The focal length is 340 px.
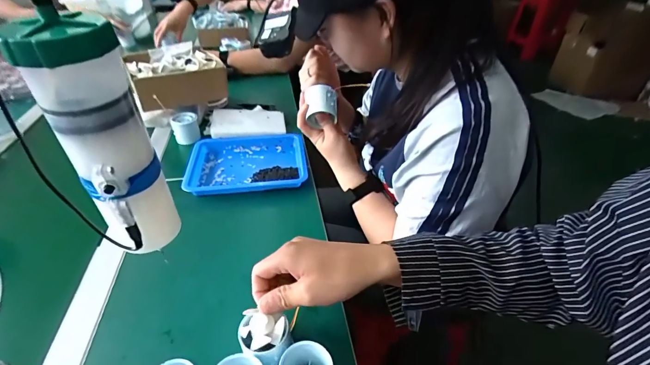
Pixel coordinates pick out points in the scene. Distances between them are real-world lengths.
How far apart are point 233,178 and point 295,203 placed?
132 millimetres

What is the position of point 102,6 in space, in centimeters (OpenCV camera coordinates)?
(-117.1, -92.9, 178.8)

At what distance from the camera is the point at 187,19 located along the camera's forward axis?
51.20 inches

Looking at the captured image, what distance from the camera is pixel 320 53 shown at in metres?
0.595

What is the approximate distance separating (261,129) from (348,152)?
0.295 metres

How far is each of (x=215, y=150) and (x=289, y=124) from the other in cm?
19.5

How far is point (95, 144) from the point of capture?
0.230 meters

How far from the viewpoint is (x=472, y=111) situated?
412 mm

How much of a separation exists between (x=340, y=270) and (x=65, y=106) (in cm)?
25.7

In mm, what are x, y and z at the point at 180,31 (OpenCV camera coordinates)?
(-562, -589, 1325)

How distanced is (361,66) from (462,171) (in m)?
0.214

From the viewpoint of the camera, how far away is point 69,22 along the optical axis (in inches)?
7.92

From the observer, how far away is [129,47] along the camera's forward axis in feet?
4.735

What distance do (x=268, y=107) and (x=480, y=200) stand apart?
24.49 inches

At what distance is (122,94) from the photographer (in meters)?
0.235

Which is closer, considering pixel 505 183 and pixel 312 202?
pixel 505 183

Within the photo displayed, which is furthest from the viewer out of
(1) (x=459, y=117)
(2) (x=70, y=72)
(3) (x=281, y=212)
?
(3) (x=281, y=212)

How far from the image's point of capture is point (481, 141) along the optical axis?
0.417 m

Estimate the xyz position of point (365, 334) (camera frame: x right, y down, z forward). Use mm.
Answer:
(115, 427, 951)

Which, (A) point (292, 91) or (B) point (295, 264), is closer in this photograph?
(B) point (295, 264)

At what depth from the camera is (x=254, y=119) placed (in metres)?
0.803

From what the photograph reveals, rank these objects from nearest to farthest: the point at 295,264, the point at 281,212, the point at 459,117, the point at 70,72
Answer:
the point at 70,72 → the point at 295,264 → the point at 459,117 → the point at 281,212
